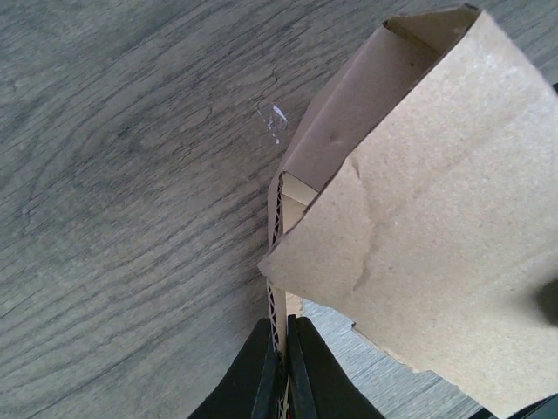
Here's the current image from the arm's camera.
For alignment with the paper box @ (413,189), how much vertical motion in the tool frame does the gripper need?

Estimate: 4.9cm up.

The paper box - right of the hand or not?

Yes.

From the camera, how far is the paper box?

Roughly 6.3cm from the viewpoint.

